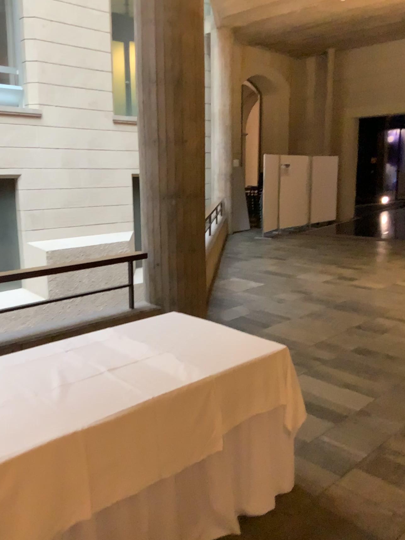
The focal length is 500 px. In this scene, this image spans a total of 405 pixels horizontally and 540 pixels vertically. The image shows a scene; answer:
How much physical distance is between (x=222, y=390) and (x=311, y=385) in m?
1.81

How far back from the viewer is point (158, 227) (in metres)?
3.92

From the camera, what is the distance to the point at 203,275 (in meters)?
4.38

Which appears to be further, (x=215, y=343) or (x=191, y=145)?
(x=191, y=145)

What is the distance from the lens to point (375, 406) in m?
3.40

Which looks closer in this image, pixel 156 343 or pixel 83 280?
pixel 156 343

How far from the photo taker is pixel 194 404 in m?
2.02

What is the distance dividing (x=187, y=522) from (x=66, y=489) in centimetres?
67

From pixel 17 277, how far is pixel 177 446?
1.79m

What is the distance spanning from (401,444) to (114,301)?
2211 millimetres

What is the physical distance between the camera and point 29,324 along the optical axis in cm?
340

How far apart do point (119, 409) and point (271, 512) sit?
3.53 feet

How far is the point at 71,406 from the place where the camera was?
1.83 meters

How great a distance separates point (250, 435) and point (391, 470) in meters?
0.95

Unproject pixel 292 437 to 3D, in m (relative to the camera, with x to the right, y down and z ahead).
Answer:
(0.52, 0.95, 2.88)

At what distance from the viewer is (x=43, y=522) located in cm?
158

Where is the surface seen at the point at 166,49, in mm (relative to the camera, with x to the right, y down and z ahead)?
(-272, -1642, 3655)

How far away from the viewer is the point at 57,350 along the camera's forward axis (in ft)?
7.90

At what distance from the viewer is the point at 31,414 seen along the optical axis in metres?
1.78

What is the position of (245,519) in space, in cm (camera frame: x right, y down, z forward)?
(20, 115, 234)
